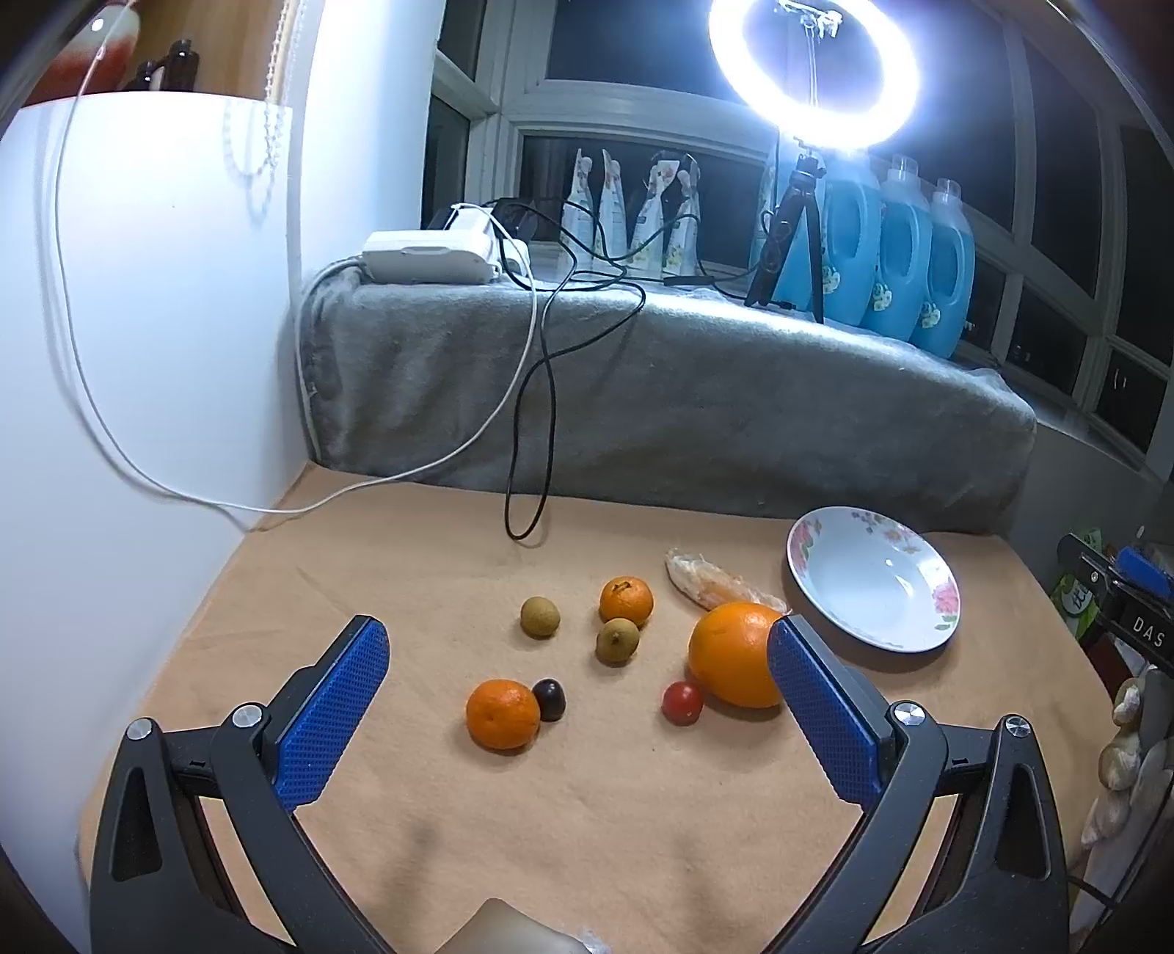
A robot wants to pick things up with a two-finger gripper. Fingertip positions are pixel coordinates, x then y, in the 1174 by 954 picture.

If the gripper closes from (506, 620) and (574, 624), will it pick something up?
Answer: Yes

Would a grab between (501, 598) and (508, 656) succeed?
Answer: No

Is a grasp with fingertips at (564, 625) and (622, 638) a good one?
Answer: No

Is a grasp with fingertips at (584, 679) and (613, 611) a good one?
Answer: No

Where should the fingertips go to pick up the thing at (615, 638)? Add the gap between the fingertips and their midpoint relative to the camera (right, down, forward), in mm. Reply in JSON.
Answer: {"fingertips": [[586, 652], [642, 641]], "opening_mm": 39, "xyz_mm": [23, 103, 278]}

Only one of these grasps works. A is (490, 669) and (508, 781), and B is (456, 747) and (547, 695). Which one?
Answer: A

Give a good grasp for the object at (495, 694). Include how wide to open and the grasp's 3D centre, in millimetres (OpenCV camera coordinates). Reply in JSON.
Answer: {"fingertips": [[448, 723], [558, 717]], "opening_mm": 62, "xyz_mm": [-42, 129, 224]}

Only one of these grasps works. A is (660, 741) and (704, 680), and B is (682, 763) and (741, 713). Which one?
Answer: A

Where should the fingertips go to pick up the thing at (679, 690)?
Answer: [[668, 740], [690, 677]]

